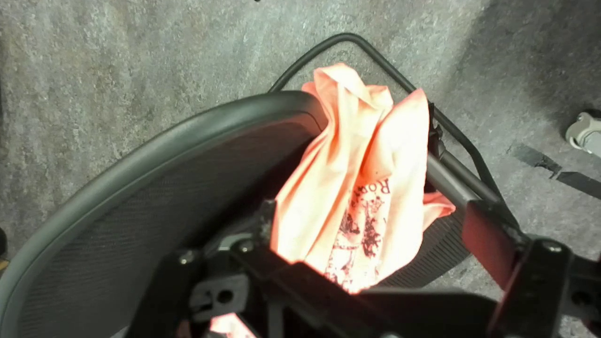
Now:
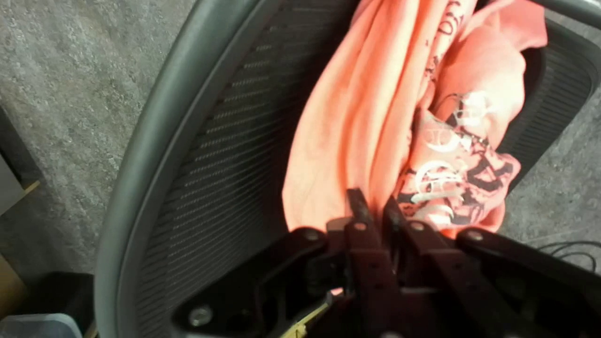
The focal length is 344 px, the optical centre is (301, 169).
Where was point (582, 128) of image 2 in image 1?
[481, 273]
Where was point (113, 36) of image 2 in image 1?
[130, 33]
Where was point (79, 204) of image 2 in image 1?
[23, 156]
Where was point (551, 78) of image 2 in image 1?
[445, 228]
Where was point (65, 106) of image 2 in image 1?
[57, 68]
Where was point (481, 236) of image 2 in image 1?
on the gripper
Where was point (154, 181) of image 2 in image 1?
[84, 213]
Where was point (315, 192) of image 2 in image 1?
hidden
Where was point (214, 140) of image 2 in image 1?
[137, 200]
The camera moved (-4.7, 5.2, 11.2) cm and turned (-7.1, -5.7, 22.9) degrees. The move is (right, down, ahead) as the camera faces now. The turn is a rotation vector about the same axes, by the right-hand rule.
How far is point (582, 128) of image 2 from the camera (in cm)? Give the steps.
Match in image 1: (481, 273)
Lens distortion: small
With the camera's turn undone = (481, 273) rotated by (7.1, 5.7, -22.9) degrees = (543, 146)
Parallax in x = 543 - 582 = -39 px
Pixels from centre = 543 - 301 = 242 px
Depth = (focal length * move right - pixels from centre * move ahead) / parallax = (344 * (-4.7) - 242 * 11.2) / (-39) = (-1616.8 - 2710.4) / (-39) = -4327.2 / (-39) = 111.0 cm
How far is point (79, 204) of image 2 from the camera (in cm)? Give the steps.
Match in image 1: (23, 156)
Lens distortion: small
With the camera's turn undone = (23, 156) rotated by (7.1, 5.7, -22.9) degrees = (84, 212)
Parallax in y = 212 - 204 = 8 px, too small to triangulate
Estimated depth ~ 163.4 cm
